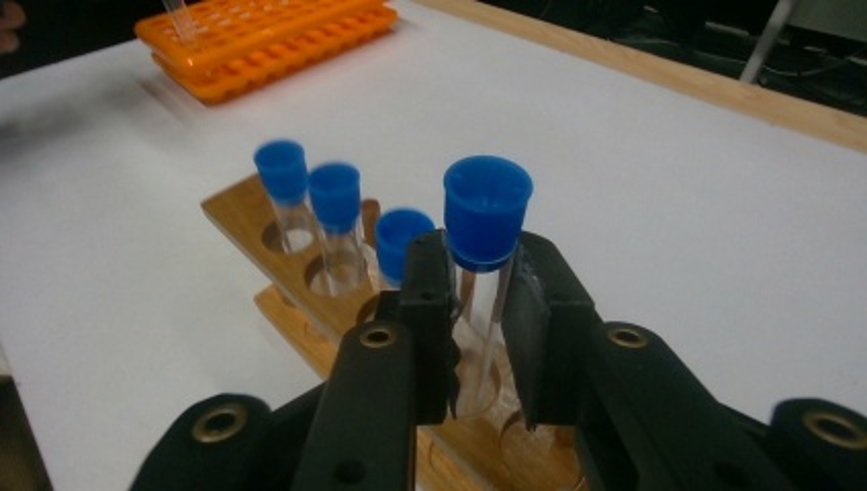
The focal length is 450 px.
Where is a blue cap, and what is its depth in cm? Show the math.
Position in the image: (489, 185)
Edge pixels: (488, 156), (488, 271)
Span in the image = 271 - 156 = 115 px
True span: about 2.0 cm
Distance = focal length * true span / span in the image = 450 * 2.0 / 115 = 7.8 cm
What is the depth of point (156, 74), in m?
0.460
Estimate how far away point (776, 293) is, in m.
0.250
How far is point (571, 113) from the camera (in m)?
0.380
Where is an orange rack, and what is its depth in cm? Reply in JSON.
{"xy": [262, 37], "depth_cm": 40.3}
